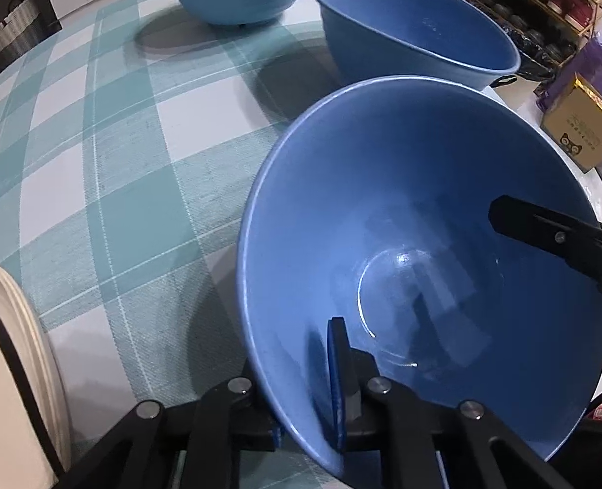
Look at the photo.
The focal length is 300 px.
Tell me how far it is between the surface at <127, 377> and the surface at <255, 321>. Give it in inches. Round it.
5 in

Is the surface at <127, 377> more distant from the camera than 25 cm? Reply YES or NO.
NO

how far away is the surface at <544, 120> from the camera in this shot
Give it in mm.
966 mm

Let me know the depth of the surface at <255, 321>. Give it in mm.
84 mm

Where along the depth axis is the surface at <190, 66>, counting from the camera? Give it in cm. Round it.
24 cm

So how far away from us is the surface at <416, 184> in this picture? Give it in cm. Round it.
16 cm

